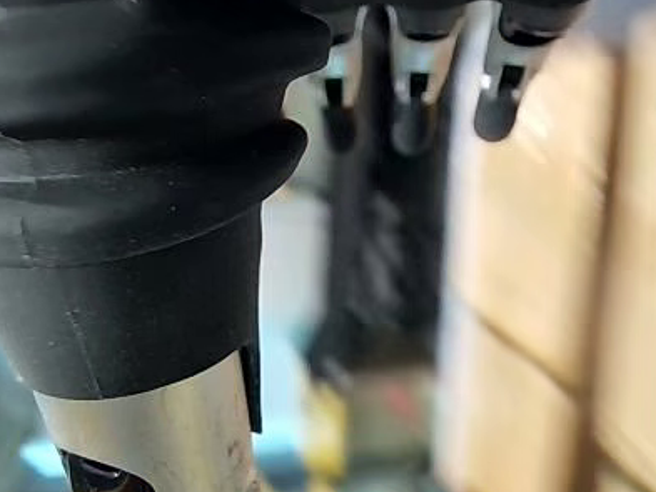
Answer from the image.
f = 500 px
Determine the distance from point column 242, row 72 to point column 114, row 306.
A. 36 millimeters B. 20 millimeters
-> A
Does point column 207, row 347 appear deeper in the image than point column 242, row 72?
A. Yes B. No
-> A
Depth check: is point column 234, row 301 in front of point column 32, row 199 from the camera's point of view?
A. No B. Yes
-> A
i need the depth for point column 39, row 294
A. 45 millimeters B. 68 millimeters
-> B
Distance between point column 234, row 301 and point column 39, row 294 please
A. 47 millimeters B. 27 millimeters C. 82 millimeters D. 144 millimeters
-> B
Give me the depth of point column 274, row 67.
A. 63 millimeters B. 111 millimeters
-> A
